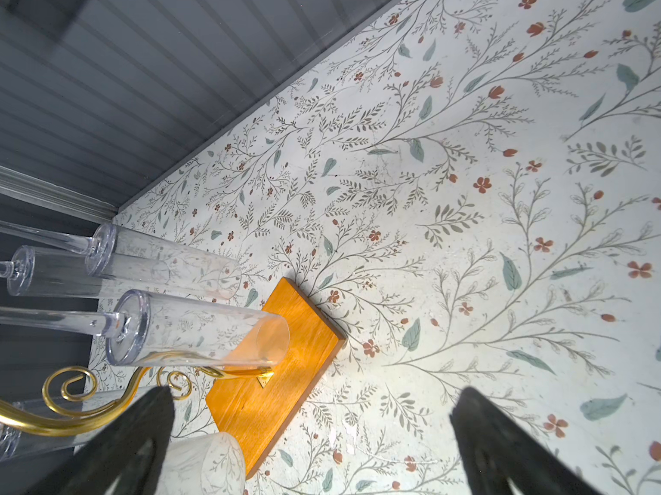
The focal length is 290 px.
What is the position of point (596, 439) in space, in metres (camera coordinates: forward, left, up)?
(0.235, -0.199, -0.135)

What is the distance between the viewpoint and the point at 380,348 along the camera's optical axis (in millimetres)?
333

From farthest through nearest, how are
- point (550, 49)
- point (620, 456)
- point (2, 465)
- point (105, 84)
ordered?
point (2, 465), point (105, 84), point (550, 49), point (620, 456)

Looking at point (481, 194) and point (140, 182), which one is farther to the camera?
point (140, 182)

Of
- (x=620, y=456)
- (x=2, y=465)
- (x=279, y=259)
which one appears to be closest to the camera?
(x=620, y=456)

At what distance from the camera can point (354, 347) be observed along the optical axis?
34.9 cm

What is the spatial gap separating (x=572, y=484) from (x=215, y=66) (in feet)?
2.120

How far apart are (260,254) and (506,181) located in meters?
0.345

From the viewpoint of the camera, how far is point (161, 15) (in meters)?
0.435

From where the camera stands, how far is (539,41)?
1.060 feet

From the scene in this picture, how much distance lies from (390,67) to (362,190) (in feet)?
0.590

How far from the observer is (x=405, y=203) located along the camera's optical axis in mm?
359

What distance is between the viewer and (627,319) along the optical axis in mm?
241

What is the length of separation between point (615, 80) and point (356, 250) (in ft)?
0.956

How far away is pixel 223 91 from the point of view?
1.883 feet

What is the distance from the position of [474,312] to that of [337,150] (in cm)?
27.5

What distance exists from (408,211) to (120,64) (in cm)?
55.8

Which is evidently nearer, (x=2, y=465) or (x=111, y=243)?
(x=111, y=243)

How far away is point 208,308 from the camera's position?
0.213 m

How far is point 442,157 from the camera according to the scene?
1.144 ft

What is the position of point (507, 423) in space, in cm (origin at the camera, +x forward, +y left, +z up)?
(8.1, -4.6, -4.3)

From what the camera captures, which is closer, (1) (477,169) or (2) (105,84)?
(1) (477,169)

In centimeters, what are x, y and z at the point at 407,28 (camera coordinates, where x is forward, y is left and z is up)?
(42.1, -11.2, 30.0)
